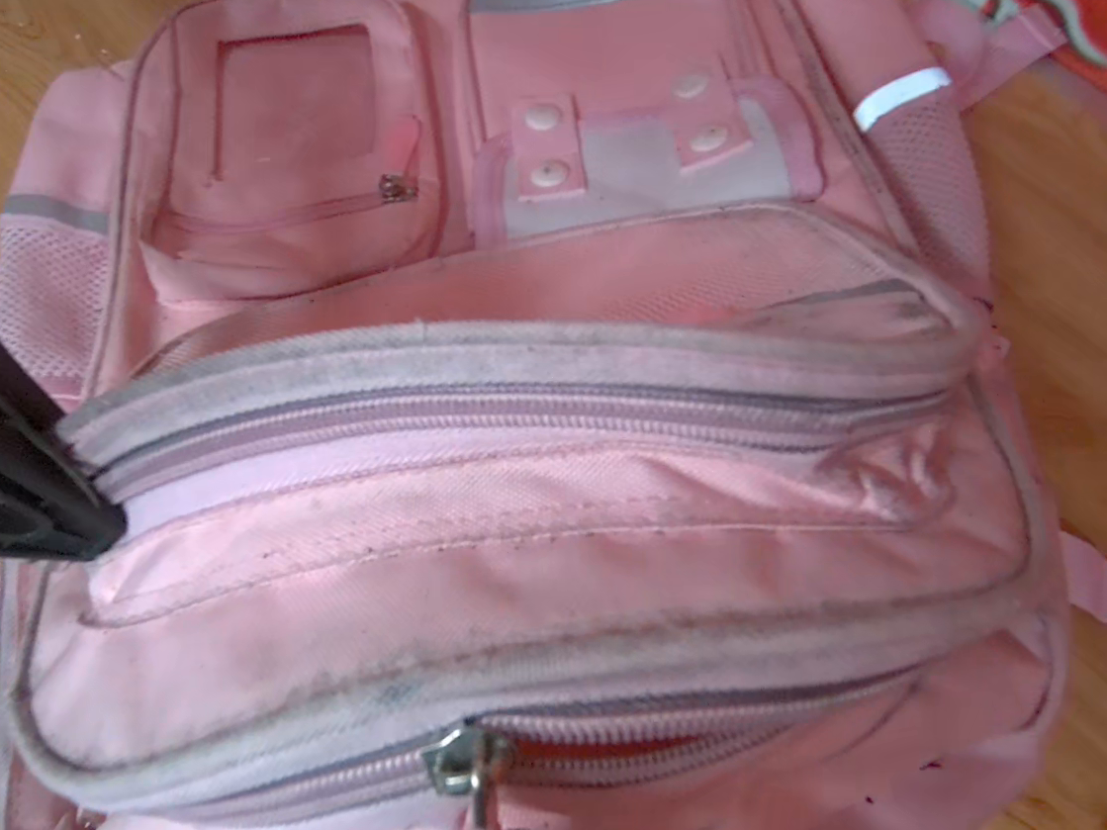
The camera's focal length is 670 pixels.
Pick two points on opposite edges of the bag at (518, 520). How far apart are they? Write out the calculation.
Real span: about 21.2 cm
Endpoints: (129, 526), (1053, 512)
Span in pixels = sqrt((1053 - 129)^2 + (526 - 512)^2) = 924 px
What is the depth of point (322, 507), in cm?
12.8
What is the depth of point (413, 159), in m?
0.254
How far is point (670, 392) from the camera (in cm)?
12.5
